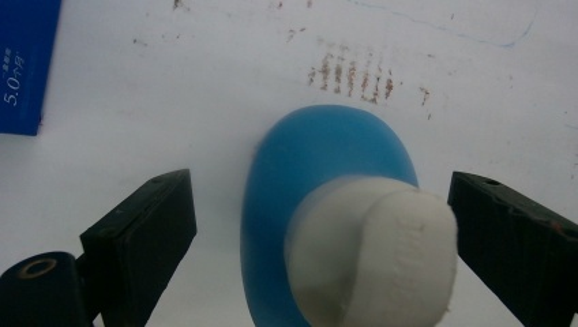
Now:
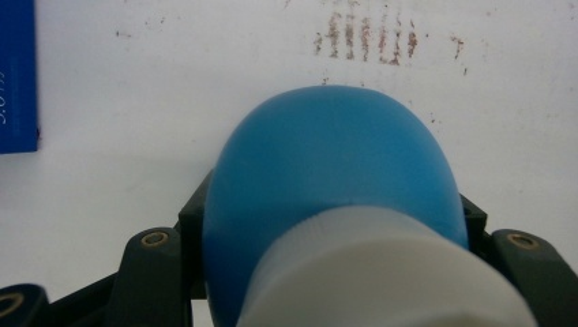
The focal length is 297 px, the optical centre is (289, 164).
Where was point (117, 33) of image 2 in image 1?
[135, 40]
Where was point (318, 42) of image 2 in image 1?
[311, 75]
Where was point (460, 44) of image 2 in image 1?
[426, 94]
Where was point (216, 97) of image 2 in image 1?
[216, 109]
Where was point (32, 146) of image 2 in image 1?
[32, 130]
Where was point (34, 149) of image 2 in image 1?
[34, 133]
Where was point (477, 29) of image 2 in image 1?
[441, 84]
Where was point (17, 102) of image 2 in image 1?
[28, 88]
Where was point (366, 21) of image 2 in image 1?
[353, 64]
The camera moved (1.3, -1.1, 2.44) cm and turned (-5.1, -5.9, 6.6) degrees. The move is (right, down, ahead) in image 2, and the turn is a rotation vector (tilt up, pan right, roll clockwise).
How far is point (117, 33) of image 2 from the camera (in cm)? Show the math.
In image 1: (135, 40)
Lens distortion: small
Without the rotation = (135, 40) rotated by (5.1, 5.9, -6.6) degrees = (153, 32)
Shift in x = 153 − 117 = 36 px
Pixels from centre = 153 − 289 = -136 px
Depth = (focal length × move right − pixels from centre × move ahead) / shift = (297 × 1.3 − (-136) × 2.44) / 36 = (386.1 − (-331.84)) / 36 = 717.94 / 36 = 19.9 cm
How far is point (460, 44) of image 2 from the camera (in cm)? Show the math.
In image 1: (426, 94)
Lens distortion: small
Without the rotation = (426, 94) rotated by (5.1, 5.9, -6.6) degrees = (458, 42)
Shift in x = 458 − 460 = -2 px, too small to triangulate
Depth ≈ 20.8 cm
